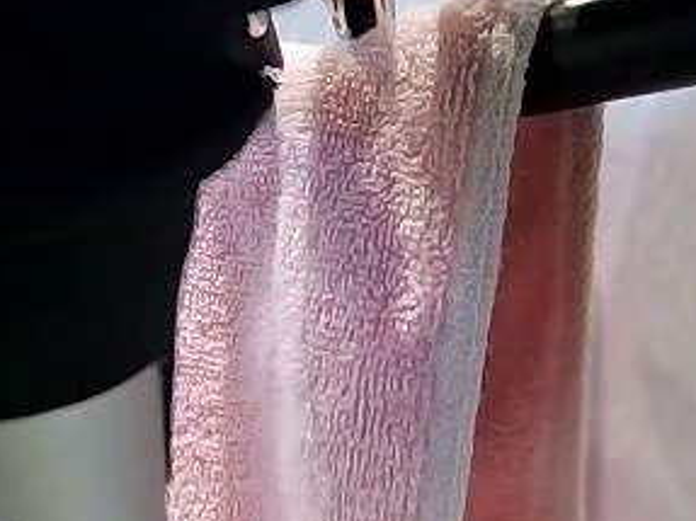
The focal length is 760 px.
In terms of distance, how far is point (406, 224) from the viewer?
0.127 metres

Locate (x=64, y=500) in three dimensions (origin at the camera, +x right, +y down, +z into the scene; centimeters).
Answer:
(-2.6, 2.2, 7.3)

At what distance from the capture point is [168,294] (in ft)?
0.234

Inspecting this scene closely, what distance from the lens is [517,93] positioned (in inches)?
4.68

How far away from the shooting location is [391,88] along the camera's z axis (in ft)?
0.411

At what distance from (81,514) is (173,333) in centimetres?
1.9

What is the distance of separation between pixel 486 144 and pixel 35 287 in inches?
3.16

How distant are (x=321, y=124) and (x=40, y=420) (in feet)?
0.250

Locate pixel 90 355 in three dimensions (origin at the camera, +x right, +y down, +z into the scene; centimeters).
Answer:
(-2.2, 0.8, 6.7)

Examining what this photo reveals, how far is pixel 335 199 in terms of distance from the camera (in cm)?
13.0

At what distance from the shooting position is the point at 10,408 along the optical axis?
6.7 centimetres

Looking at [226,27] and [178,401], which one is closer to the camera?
[226,27]

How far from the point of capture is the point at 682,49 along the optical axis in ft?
0.350

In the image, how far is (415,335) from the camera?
0.125m

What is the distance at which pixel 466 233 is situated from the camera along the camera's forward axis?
0.410 feet

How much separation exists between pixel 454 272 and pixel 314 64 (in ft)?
0.146

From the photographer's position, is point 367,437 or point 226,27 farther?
point 367,437

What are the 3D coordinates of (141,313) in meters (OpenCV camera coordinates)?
(-0.018, 0.005, 0.069)

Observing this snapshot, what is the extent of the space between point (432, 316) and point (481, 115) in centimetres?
3.3

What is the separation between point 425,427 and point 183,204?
6.9 cm
